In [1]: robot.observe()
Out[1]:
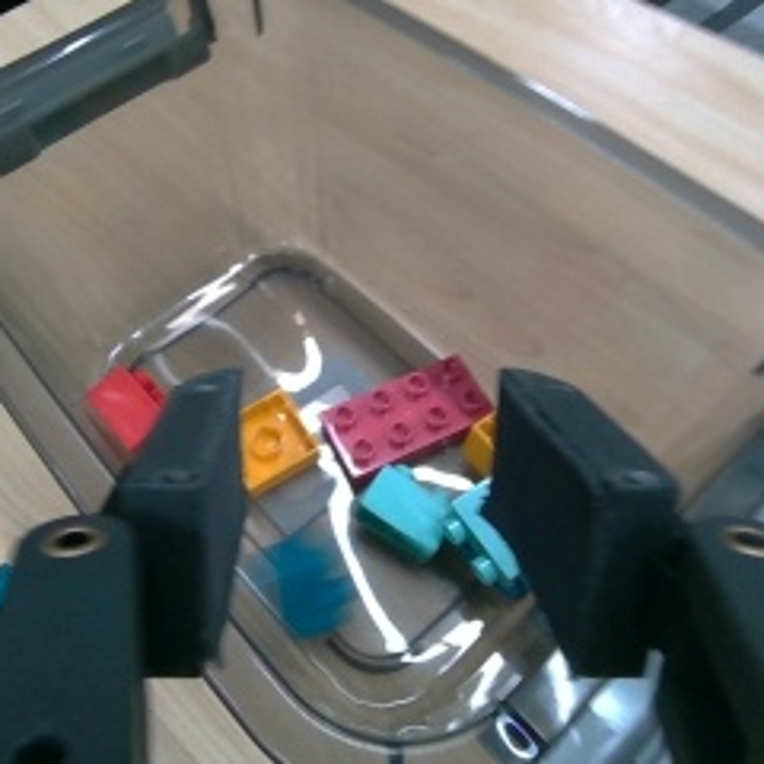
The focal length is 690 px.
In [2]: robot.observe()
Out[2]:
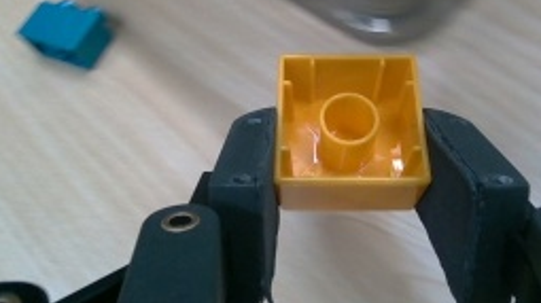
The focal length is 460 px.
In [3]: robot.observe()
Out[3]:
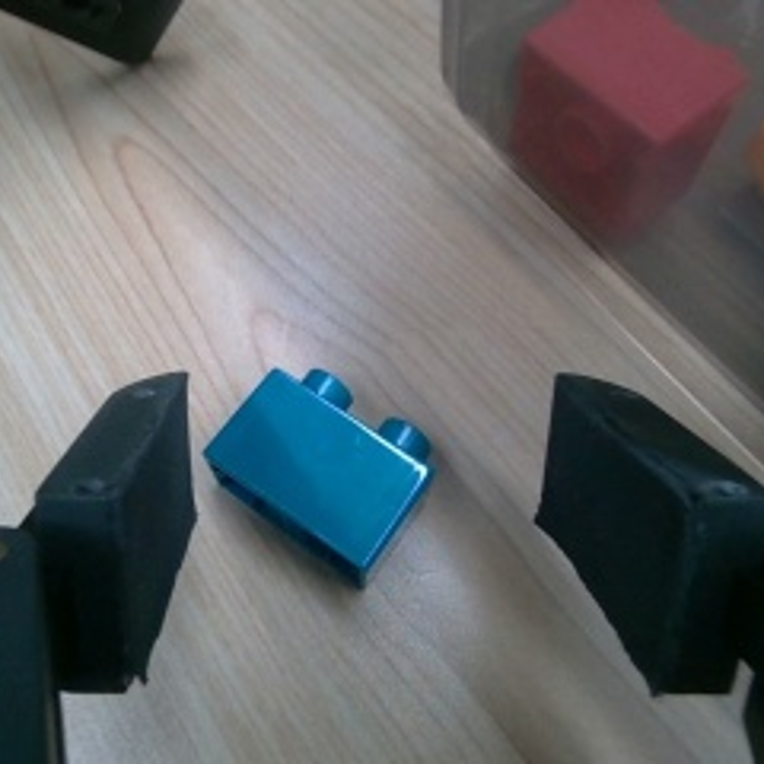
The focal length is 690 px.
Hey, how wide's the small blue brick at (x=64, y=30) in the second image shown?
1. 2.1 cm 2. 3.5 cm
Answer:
2
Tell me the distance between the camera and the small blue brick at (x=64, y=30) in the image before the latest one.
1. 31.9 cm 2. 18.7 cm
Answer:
2
